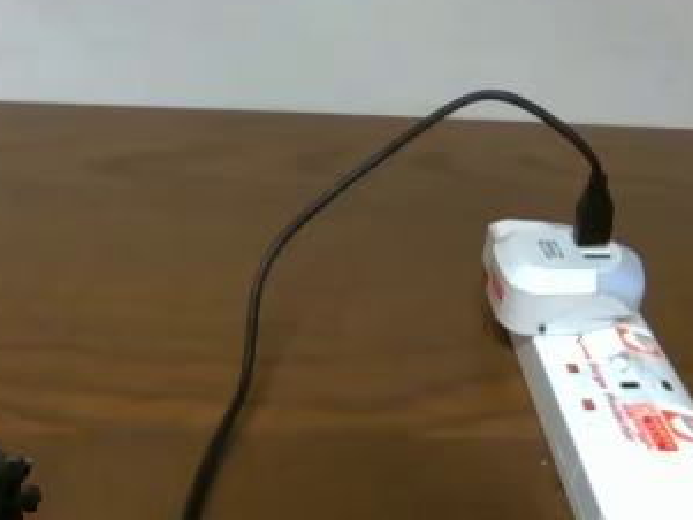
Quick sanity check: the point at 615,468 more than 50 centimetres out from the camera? No.
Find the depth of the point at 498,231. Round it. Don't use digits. Thirty-eight centimetres.
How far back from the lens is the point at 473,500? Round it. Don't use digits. Thirty centimetres.
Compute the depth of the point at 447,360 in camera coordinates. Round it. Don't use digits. Thirty-seven centimetres.
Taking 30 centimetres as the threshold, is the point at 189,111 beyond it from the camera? Yes.
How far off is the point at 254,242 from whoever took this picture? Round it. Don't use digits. Forty-four centimetres.
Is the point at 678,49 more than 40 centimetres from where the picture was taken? Yes.
